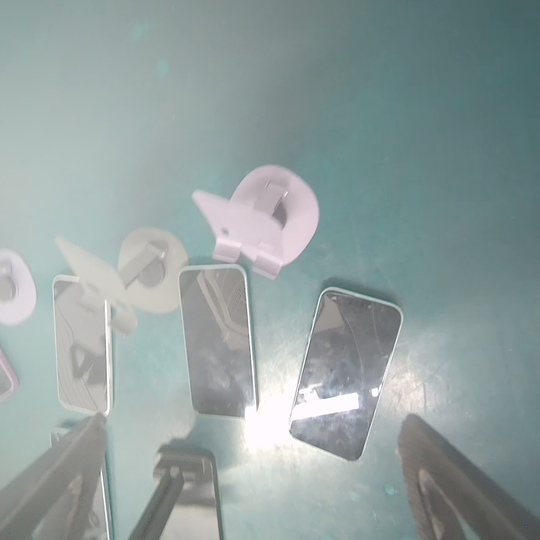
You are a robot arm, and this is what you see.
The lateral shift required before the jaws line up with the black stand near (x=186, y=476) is 0.064 m left.
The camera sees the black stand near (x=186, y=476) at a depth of 0.314 m.
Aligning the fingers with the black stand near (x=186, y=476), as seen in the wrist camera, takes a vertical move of 0.237 m down.
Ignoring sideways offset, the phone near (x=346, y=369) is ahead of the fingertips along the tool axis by 0.149 m.
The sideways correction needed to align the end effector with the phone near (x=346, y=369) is 0.091 m right.
